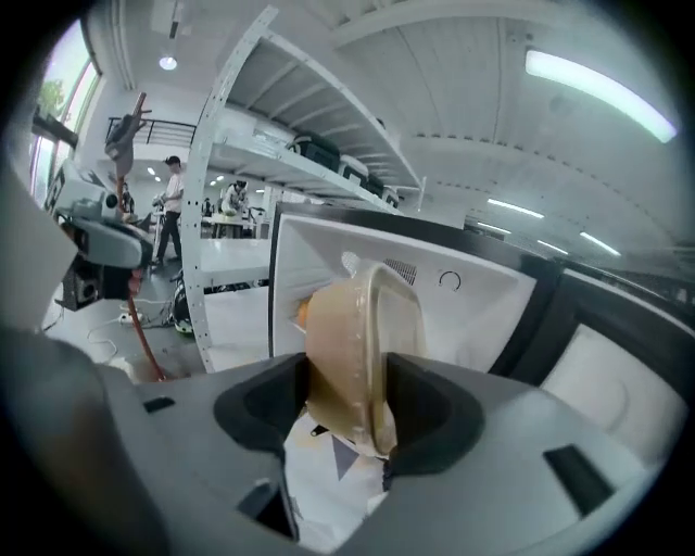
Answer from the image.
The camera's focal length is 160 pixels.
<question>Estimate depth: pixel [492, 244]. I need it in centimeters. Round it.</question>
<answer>13</answer>
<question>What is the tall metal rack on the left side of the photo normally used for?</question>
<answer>storing things on shelves</answer>
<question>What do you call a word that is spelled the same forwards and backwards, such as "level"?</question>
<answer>It is called a palindrome.</answer>
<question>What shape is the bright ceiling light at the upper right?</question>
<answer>It is a long, narrow strip that looks slightly curved through the wide lens.</answer>
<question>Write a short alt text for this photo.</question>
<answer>A gripper holds a beige plastic tub in a bright workspace with metal shelving and people in the background.</answer>
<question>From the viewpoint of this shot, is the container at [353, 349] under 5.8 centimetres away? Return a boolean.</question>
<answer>false</answer>
